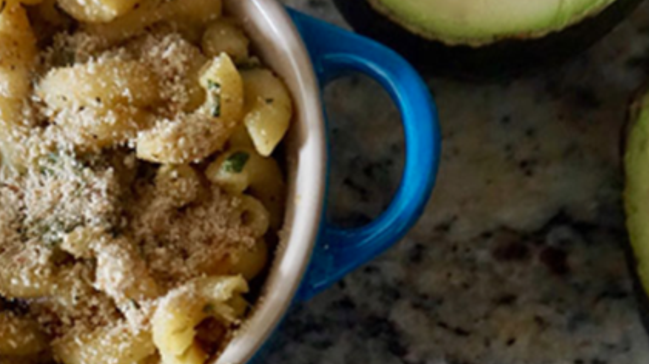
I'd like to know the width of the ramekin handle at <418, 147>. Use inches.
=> 1.0 inches
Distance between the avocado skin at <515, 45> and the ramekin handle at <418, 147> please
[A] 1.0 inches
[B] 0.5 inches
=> [A]
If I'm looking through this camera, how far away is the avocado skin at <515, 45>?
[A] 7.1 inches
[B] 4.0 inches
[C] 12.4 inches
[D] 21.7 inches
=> [C]
